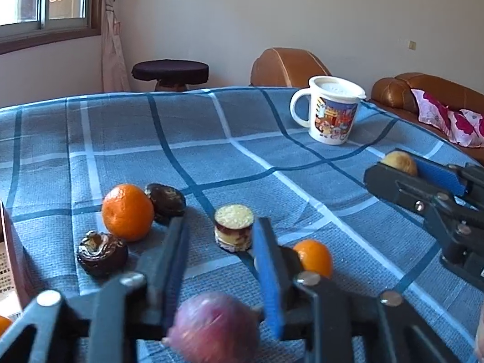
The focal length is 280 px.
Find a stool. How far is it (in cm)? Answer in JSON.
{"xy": [172, 74], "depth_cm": 196.2}
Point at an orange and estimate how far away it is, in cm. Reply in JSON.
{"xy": [127, 210], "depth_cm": 20.7}
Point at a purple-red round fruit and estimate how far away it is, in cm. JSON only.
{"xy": [216, 334], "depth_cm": 11.4}
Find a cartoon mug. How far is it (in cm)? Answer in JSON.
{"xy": [334, 97], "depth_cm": 40.1}
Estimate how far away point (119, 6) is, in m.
2.171
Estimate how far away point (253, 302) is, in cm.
17.6
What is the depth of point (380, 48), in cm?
220.9
